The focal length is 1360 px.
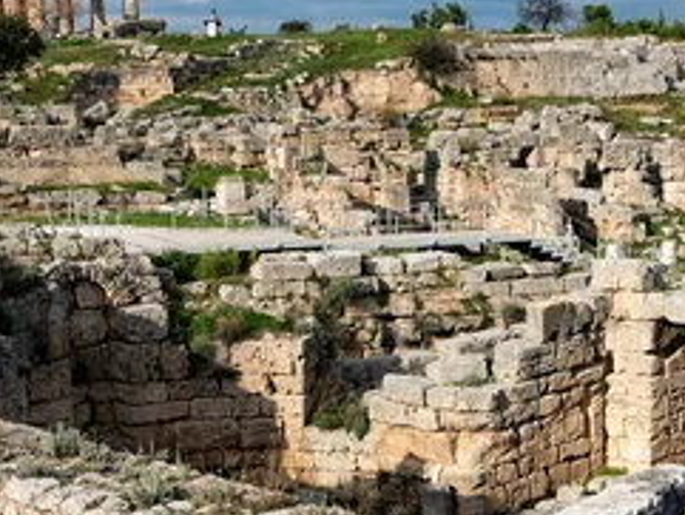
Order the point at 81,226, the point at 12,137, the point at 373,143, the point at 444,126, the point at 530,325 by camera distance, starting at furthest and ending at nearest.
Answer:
the point at 444,126, the point at 373,143, the point at 12,137, the point at 81,226, the point at 530,325

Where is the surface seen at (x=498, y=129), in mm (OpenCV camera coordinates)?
(4593, -3740, 40098)

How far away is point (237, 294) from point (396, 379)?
252 cm

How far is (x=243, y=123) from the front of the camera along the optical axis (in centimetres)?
4014

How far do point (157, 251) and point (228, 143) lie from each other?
1491 cm

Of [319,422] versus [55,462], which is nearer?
[55,462]

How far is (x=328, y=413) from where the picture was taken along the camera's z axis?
14613 millimetres

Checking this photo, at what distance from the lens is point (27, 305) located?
14088 mm

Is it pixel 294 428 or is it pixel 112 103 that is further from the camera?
pixel 112 103

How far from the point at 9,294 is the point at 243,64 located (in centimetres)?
4329

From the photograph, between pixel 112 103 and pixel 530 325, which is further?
pixel 112 103

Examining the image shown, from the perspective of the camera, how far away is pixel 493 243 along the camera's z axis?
1833cm

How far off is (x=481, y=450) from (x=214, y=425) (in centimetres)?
329

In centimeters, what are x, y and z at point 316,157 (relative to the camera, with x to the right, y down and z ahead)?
(-49, -197, 2745)

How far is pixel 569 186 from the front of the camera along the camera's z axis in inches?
1185

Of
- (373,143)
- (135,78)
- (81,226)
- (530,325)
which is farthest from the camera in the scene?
(135,78)

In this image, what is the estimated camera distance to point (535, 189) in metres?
26.7

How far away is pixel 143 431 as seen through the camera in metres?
14.7

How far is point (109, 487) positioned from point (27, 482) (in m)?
0.45

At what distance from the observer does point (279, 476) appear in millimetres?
14562

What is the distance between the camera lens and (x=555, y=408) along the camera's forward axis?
1355 centimetres

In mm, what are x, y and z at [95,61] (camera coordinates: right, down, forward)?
(-9651, -7639, 55053)

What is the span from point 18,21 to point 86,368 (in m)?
40.7
